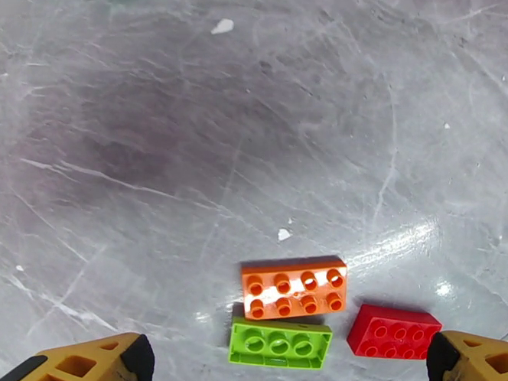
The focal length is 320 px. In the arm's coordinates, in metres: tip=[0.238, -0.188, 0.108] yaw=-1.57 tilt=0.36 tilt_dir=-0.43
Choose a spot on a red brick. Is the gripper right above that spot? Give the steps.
Red brick: pixel (393, 330)
Where the gripper would land: (268, 252)
Offset right in the picture ≈ 0.079 m
Offset up in the picture ≈ -0.054 m
Picture right, in the arm's axes = (cos(yaw), sin(yaw)) = (cos(-1.57), sin(-1.57)) = (0.001, -1.000)
Picture up, in the arm's axes = (-sin(yaw), cos(yaw)) = (1.000, 0.001)
Move = offset right × picture right + offset up × picture up = 0.079 × (0.001, -1.000) + (-0.054) × (1.000, 0.001) = (-0.054, -0.079) m
Goal = tip + move = (0.238, -0.188) + (-0.054, -0.079) = (0.184, -0.267) m
Distance to move = √((-0.054)² + (-0.079)²) = 0.096 m
Lined up (within 0.02 m)? 0.096 ≥ 0.02, so no
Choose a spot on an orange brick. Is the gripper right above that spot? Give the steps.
Orange brick: pixel (295, 287)
Where the gripper would land: (268, 252)
Offset right in the picture ≈ 0.015 m
Offset up in the picture ≈ -0.020 m
Picture right, in the arm's axes = (cos(yaw), sin(yaw)) = (cos(-1.57), sin(-1.57)) = (0.001, -1.000)
Picture up, in the arm's axes = (-sin(yaw), cos(yaw)) = (1.000, 0.001)
Move = offset right × picture right + offset up × picture up = 0.015 × (0.001, -1.000) + (-0.020) × (1.000, 0.001) = (-0.020, -0.015) m
Goal = tip + move = (0.238, -0.188) + (-0.020, -0.015) = (0.218, -0.203) m
Distance to move = √((-0.020)² + (-0.015)²) = 0.025 m
Lined up (within 0.02 m)? 0.025 ≥ 0.02, so no
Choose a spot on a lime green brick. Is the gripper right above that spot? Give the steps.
Lime green brick: pixel (280, 344)
Where the gripper would land: (268, 252)
Offset right in the picture ≈ 0.006 m
Offset up in the picture ≈ -0.063 m
Picture right, in the arm's axes = (cos(yaw), sin(yaw)) = (cos(-1.57), sin(-1.57)) = (0.001, -1.000)
Picture up, in the arm's axes = (-sin(yaw), cos(yaw)) = (1.000, 0.001)
Move = offset right × picture right + offset up × picture up = 0.006 × (0.001, -1.000) + (-0.063) × (1.000, 0.001) = (-0.063, -0.006) m
Goal = tip + move = (0.238, -0.188) + (-0.063, -0.006) = (0.175, -0.194) m
Distance to move = √((-0.063)² + (-0.006)²) = 0.063 m
Lined up (within 0.02 m)? 0.063 ≥ 0.02, so no
